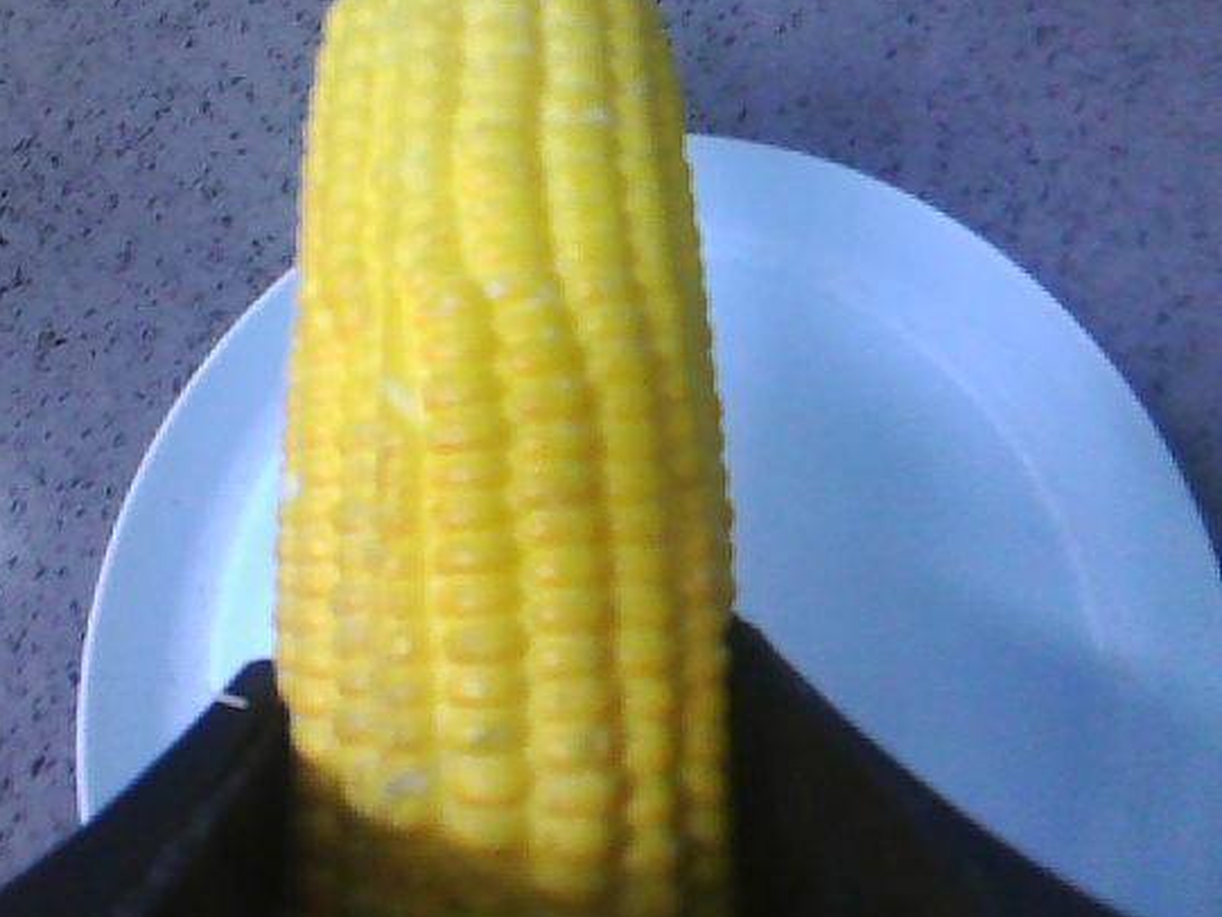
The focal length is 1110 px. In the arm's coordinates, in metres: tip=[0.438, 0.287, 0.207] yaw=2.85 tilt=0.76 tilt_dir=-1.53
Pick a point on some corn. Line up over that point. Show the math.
Corn: pixel (500, 439)
Spot straight below the gripper: (520, 739)
Offset right in the image ≈ 0.009 m
Offset up in the image ≈ 0.020 m
Image right, in the arm's axes = (cos(yaw), sin(yaw)) = (cos(2.85), sin(2.85)) = (-0.958, 0.287)
Image up, in the arm's axes = (-sin(yaw), cos(yaw)) = (-0.287, -0.958)
Move = offset right × image right + offset up × image up = 0.009 × (-0.958, 0.287) + 0.020 × (-0.287, -0.958) = (-0.014, -0.017) m
Target = tip + move = (0.438, 0.287) + (-0.014, -0.017) = (0.424, 0.270) m
Distance to move = √((-0.014)² + (-0.017)²) = 0.022 m
Lined up before moving (within 0.02 m)? 0.022 ≥ 0.02, so no
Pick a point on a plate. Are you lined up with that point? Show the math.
Plate: pixel (952, 531)
Spot straight below the gripper: (520, 739)
Offset right in the image ≈ 0.051 m
Offset up in the image ≈ 0.036 m
Image right, in the arm's axes = (cos(yaw), sin(yaw)) = (cos(2.85), sin(2.85)) = (-0.958, 0.287)
Image up, in the arm's axes = (-sin(yaw), cos(yaw)) = (-0.287, -0.958)
Move = offset right × image right + offset up × image up = 0.051 × (-0.958, 0.287) + 0.036 × (-0.287, -0.958) = (-0.059, -0.020) m
Target = tip + move = (0.438, 0.287) + (-0.059, -0.020) = (0.379, 0.267) m
Distance to move = √((-0.059)² + (-0.020)²) = 0.062 m
Lined up (within 0.02 m)? 0.062 ≥ 0.02, so no
